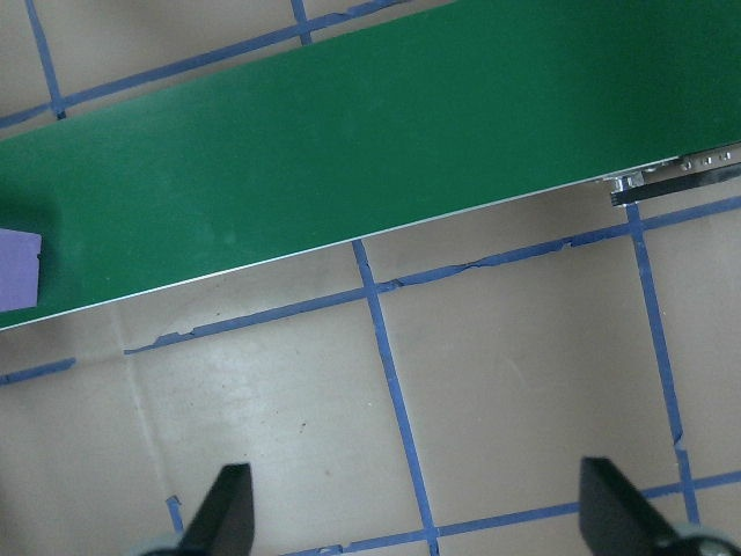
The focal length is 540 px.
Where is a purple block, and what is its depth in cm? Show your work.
Position in the image: (19, 246)
Opposite edges: (20, 232), (20, 308)
Span in pixels = 308 - 232 = 76 px
Actual span ≈ 6.5 cm
Depth = focal length · actual span / span in pixels = 540 · 6.5 / 76 = 46.2 cm
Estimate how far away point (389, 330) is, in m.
0.502
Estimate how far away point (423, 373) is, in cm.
50.2
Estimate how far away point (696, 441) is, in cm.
47.8
